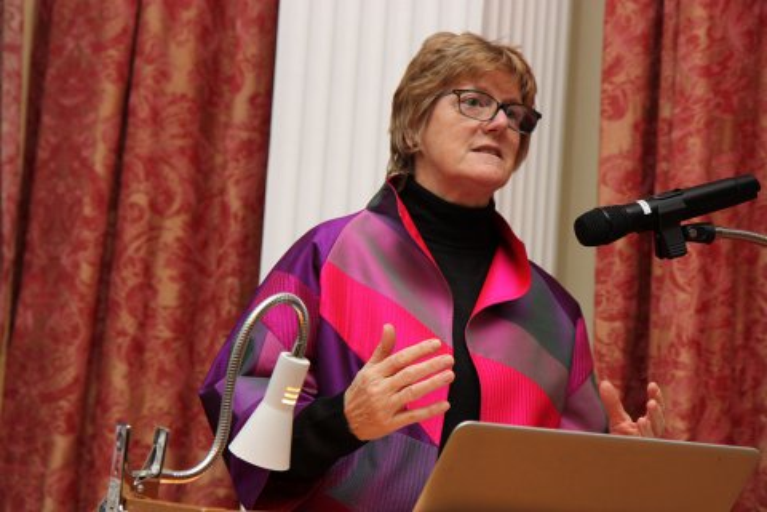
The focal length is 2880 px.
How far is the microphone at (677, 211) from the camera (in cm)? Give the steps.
Opposite edges: (574, 234), (760, 191)
Physical size across the view ≈ 24.5 cm
Size in pixels = √((760 - 574)² + (234 - 191)²) = 191 px
Distance = focal length · physical size / size in pixels = 2880 · 24.5 / 191 = 369.4 cm
